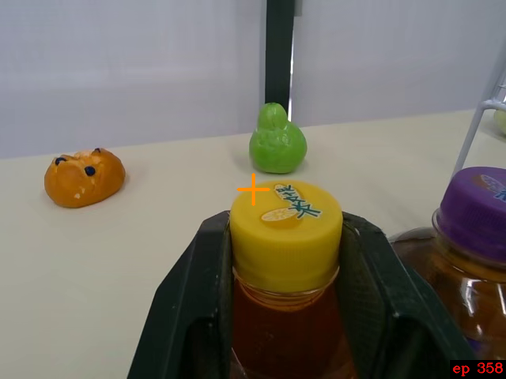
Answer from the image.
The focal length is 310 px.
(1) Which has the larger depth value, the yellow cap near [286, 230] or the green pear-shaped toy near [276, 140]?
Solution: That would be the green pear-shaped toy.
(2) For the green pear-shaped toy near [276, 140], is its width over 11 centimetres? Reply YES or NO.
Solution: NO
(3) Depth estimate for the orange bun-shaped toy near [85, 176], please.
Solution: Close to 33.2 centimetres.
